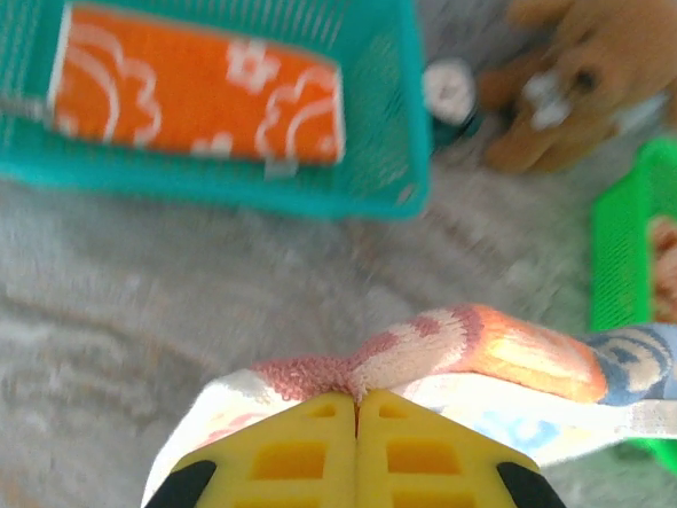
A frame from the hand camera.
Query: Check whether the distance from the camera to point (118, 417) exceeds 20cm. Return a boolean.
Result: true
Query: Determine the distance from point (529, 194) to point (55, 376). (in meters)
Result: My estimate is 0.525m.
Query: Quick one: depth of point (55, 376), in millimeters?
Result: Looks like 333mm.
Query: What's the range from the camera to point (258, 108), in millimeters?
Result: I'd say 422mm.
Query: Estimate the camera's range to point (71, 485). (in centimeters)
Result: About 31.8cm from the camera.
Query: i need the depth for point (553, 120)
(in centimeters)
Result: Its depth is about 47.1cm.
